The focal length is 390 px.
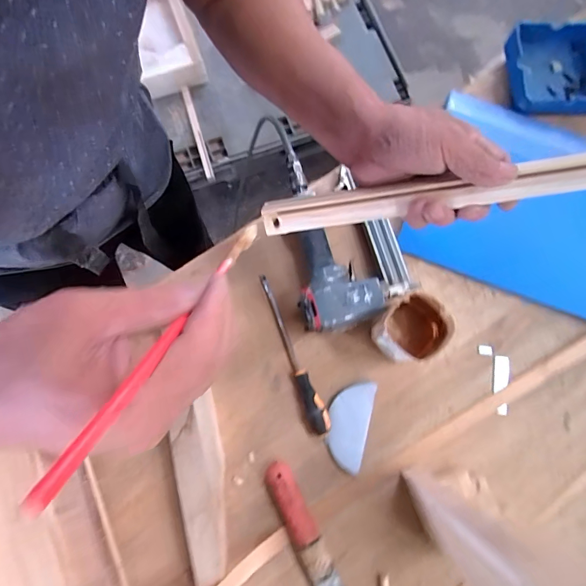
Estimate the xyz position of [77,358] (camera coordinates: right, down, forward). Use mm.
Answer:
(-93, 28, 167)

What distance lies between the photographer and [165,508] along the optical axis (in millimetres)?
511

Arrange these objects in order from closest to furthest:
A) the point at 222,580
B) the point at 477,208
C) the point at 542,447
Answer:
the point at 477,208 < the point at 222,580 < the point at 542,447

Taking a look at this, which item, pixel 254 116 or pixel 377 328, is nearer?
pixel 377 328

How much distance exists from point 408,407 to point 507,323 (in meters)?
0.19

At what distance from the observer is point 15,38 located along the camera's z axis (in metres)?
0.23

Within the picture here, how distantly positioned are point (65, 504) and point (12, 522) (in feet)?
0.17

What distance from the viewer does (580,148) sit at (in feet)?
1.78

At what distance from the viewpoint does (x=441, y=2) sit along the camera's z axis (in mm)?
1478

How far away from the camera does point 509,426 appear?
52.6 cm

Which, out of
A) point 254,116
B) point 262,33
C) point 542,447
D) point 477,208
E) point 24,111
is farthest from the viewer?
point 254,116

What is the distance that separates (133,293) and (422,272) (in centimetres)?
46.3

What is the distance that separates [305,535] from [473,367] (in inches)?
12.40

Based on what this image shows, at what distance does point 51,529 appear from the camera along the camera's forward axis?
0.41m

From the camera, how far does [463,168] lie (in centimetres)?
29.5

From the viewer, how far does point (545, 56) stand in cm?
62.2

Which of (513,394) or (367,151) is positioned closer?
(367,151)

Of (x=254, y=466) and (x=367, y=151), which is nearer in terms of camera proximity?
(x=367, y=151)

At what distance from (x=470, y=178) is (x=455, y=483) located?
39.9 centimetres

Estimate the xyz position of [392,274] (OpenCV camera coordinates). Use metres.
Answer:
(0.138, -0.025, 0.536)

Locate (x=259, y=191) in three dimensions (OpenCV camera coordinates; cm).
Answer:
(-12.1, -37.4, 141.3)

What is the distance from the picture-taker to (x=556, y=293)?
1.999 ft

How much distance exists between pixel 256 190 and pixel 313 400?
3.435ft
